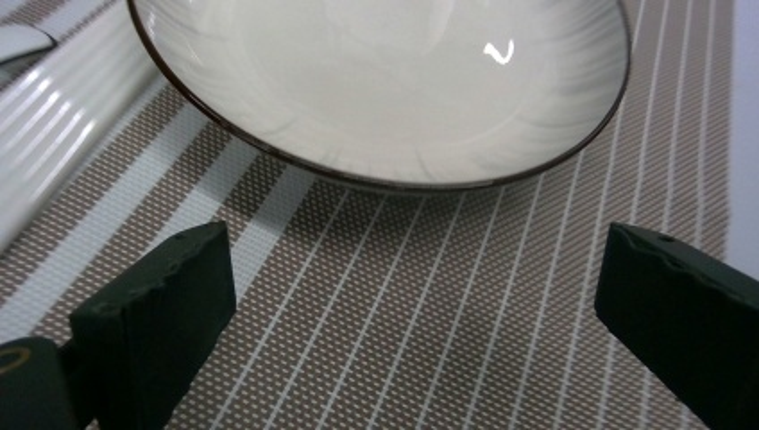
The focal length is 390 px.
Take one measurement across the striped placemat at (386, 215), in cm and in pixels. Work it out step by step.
True span ~ 24.8 cm
Edge pixels: (42, 215), (727, 215)
Apparent span = 727 - 42 = 685 px
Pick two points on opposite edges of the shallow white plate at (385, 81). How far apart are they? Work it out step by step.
True span ~ 13.8 cm
Edge pixels: (192, 93), (620, 93)
Apparent span = 620 - 192 = 428 px
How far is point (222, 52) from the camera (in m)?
0.143
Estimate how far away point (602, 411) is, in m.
0.119
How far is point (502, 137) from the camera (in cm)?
14.4
